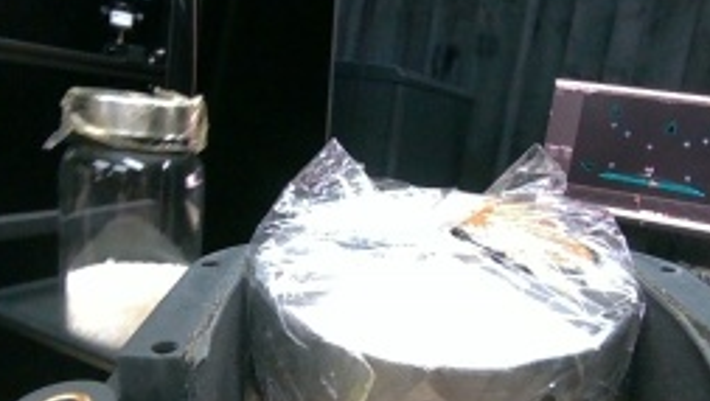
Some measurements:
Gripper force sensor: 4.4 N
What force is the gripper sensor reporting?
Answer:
The gripper force sensor reports 4.4 N.
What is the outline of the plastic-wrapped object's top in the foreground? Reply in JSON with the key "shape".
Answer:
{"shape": "round"}
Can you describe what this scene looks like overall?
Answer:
A round object covered in shiny clear plastic wrap fills the front of the view, held between dark grey parts. Behind it are a clear container and a lit screen. The background is mostly dark.
The point @ 444,332 or pixel 486,43: which one is farther away from the camera?
Answer:
pixel 486,43
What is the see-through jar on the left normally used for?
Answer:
Storing things
